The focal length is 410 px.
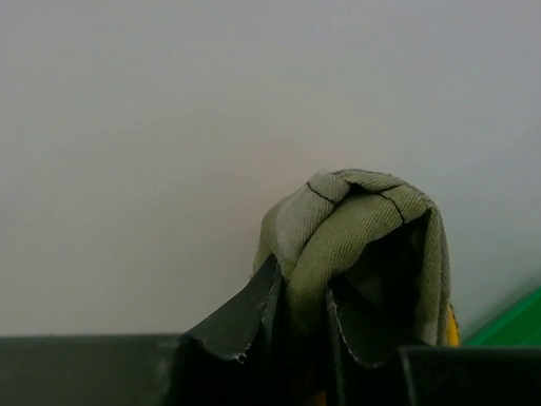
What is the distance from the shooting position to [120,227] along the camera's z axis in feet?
0.921

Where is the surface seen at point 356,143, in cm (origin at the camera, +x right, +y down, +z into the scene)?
(7.2, -4.9, 34.0)

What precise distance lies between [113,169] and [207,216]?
0.072 metres

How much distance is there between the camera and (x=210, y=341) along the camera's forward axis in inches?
2.94

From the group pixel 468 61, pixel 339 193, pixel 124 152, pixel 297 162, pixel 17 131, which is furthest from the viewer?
pixel 468 61

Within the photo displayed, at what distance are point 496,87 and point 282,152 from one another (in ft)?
0.781

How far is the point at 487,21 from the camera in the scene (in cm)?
35.6

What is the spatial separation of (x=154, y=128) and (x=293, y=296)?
0.614 ft

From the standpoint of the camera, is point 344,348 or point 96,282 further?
point 96,282

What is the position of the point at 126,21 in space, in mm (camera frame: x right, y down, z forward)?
(-82, -104, 242)

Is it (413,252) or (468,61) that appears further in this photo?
(468,61)

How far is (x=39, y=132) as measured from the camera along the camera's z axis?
0.798 feet

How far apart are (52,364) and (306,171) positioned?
29.9cm

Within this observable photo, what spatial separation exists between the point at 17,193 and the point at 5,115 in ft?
0.148

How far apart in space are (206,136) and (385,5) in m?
0.169

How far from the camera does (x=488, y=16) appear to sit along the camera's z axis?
0.355 meters

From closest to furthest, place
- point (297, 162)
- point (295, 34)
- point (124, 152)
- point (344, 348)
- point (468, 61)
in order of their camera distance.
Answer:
point (344, 348) < point (124, 152) < point (295, 34) < point (297, 162) < point (468, 61)

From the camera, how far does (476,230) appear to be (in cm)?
45.1

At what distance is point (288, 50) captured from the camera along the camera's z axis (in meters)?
0.288

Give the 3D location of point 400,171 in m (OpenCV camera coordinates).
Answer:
(0.119, -0.029, 0.371)

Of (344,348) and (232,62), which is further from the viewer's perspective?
(232,62)

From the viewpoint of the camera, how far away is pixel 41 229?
261 mm

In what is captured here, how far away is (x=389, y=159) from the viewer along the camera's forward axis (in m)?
0.360
